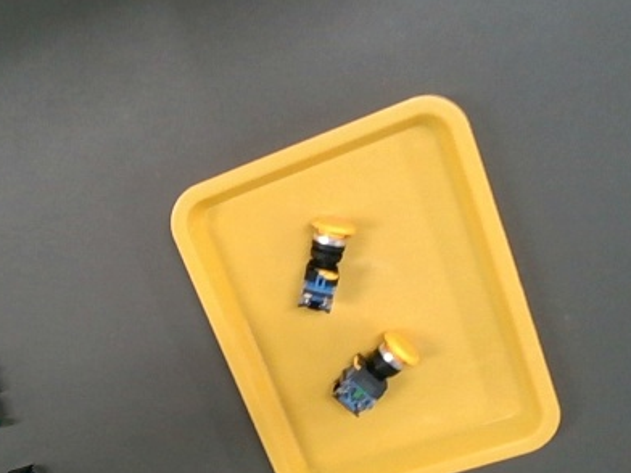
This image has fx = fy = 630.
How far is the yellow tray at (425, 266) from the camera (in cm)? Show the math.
True size ≈ 26.4 cm
Edges: (225, 357), (513, 261)
Size in pixels = √((513 - 225)² + (357 - 261)²) = 304 px
Depth = focal length · true size / size in pixels = 630 · 26.4 / 304 = 54.7 cm
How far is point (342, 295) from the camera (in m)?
0.578
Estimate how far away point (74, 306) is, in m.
0.622
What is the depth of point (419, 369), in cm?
58.6
